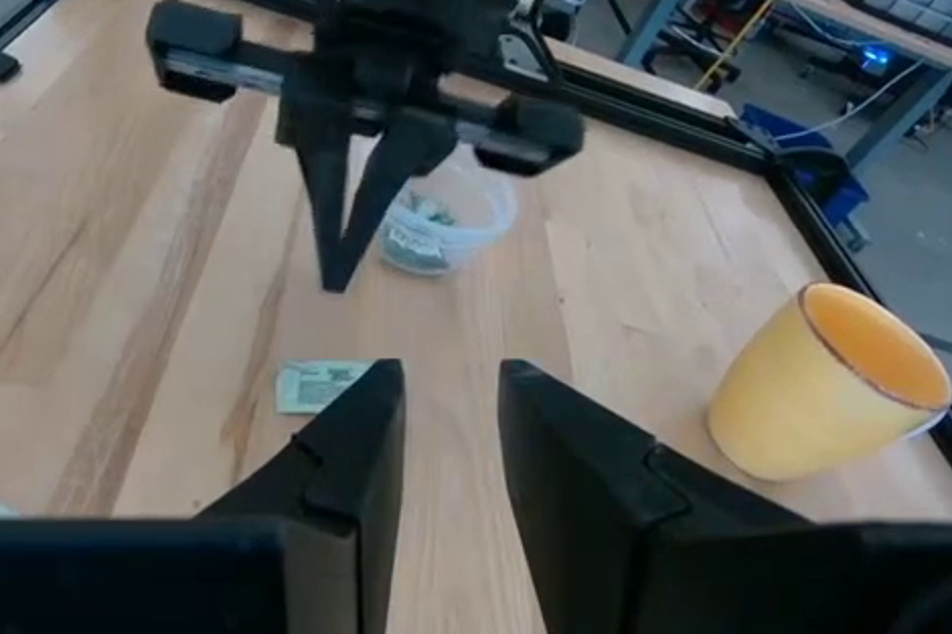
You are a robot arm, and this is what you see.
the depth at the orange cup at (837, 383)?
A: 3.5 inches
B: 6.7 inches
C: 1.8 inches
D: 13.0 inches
D
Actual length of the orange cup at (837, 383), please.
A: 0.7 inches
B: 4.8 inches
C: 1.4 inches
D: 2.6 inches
B
